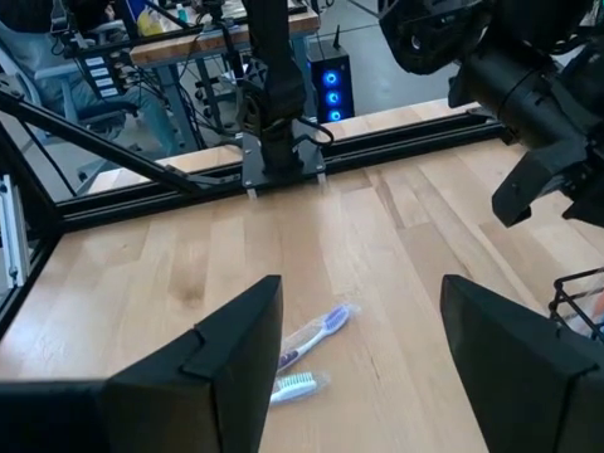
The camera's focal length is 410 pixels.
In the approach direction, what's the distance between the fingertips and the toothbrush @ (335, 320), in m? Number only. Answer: 0.242
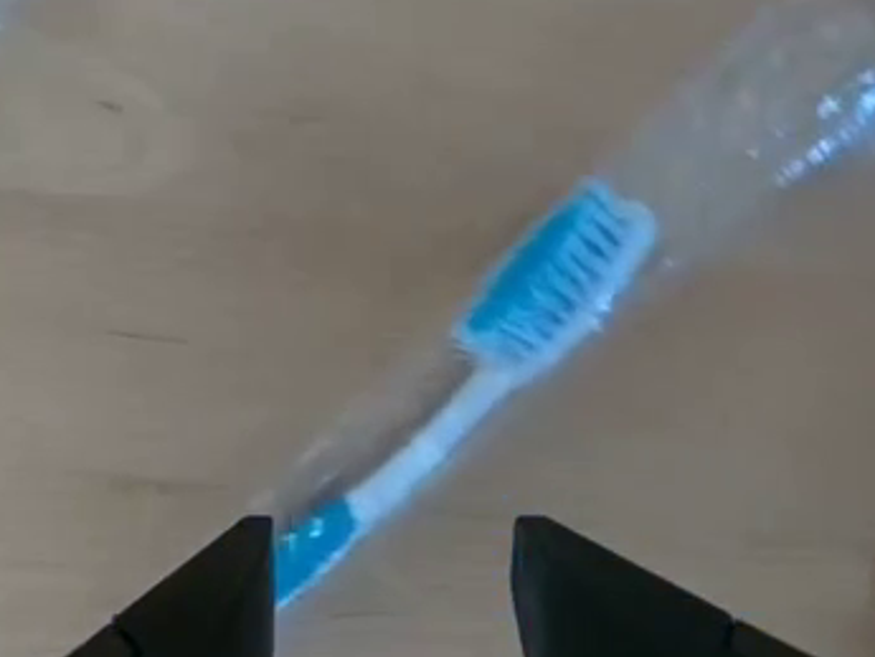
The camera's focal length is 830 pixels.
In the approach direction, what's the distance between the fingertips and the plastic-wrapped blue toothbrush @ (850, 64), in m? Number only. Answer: 0.032
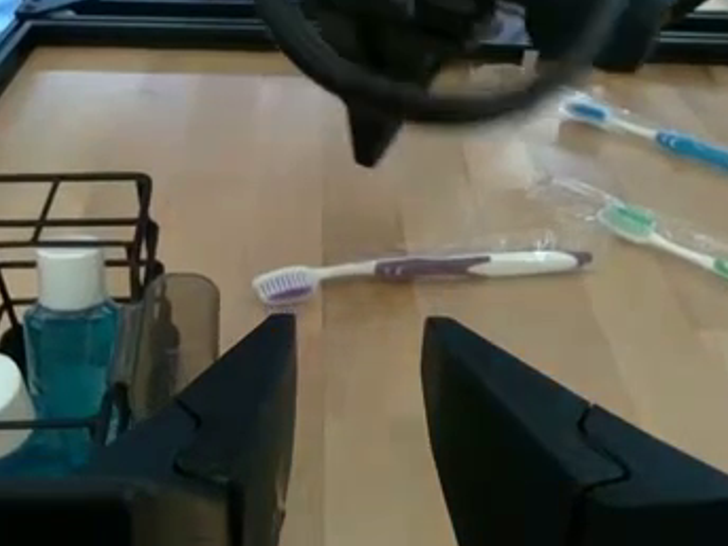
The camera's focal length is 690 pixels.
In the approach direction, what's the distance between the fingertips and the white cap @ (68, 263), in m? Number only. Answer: 0.115
